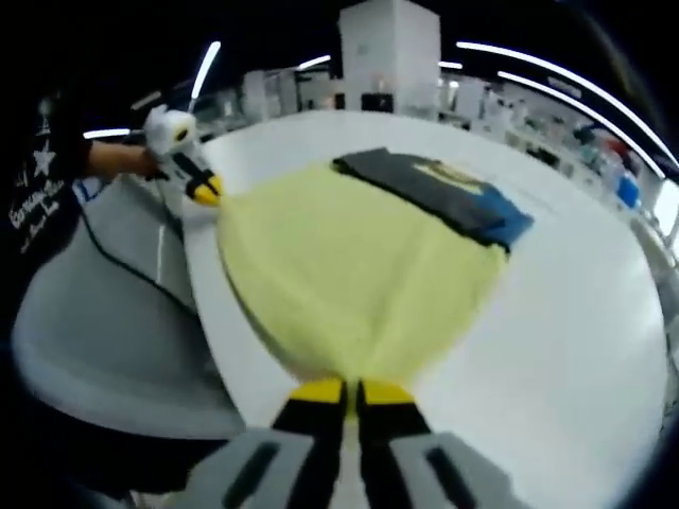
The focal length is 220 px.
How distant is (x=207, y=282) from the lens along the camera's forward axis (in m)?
0.208

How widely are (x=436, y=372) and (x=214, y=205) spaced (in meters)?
0.354

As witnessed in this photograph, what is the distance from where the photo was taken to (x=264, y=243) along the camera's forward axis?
242 millimetres

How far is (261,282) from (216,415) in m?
0.126

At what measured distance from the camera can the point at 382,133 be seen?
0.654 meters

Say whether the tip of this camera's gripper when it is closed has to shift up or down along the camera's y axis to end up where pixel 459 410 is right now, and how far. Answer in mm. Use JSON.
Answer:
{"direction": "down", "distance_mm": 35}

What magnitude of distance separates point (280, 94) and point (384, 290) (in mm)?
6561

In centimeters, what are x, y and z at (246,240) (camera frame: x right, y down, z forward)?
(-12.1, -4.3, 24.7)

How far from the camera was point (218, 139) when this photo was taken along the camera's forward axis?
114.7 centimetres

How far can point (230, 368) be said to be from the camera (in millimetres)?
144

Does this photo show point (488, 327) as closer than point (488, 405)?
No

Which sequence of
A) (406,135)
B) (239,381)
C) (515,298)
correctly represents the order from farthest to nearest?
(406,135)
(515,298)
(239,381)

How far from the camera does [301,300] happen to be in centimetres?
17.5

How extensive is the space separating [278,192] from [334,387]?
322 millimetres

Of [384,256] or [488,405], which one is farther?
[384,256]

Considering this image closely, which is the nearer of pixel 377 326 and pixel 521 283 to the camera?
pixel 377 326

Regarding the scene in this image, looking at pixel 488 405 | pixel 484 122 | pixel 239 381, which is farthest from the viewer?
pixel 484 122

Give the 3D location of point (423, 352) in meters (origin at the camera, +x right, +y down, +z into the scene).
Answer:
(0.055, 0.055, 0.147)

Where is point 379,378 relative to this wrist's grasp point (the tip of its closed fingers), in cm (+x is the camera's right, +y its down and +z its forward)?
(0.8, 0.6, -0.6)

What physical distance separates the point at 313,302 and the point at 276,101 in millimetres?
6523

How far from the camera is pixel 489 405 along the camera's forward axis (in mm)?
113

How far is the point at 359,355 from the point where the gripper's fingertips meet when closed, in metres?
0.008

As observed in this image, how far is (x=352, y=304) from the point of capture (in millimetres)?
173

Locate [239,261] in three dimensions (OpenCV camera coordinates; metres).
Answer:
(-0.118, -0.015, 0.224)

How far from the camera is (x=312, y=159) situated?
0.454m

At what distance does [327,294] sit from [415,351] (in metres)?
0.084

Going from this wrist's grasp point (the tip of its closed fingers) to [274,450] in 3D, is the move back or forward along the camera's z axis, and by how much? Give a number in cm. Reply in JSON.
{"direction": "back", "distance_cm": 7.9}
